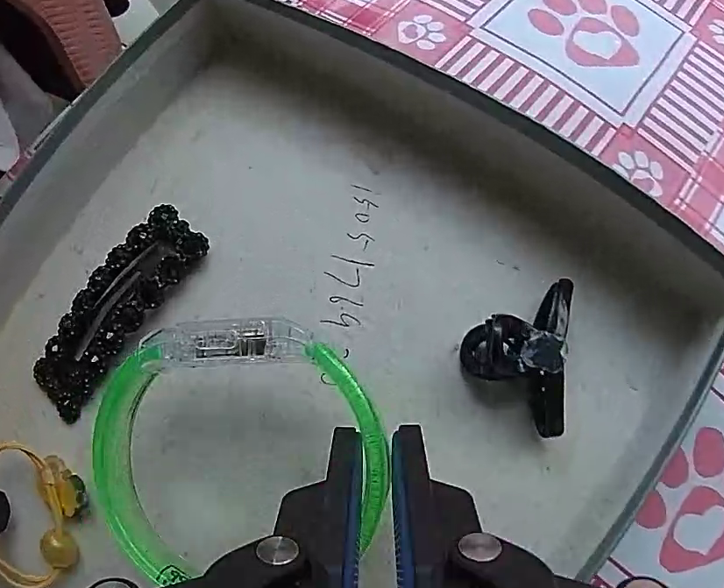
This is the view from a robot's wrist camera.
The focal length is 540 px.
1. Report the depth value at the surface at (131, 110). Measure in inches. Roughly is fine.
7
2. If I'm looking through this camera, how far away is the surface at (432, 82) in inches? Roughly is fine.
6
3. Tell me the distance from the camera to the surface at (201, 2). Measure in inches. Roughly is fine.
7
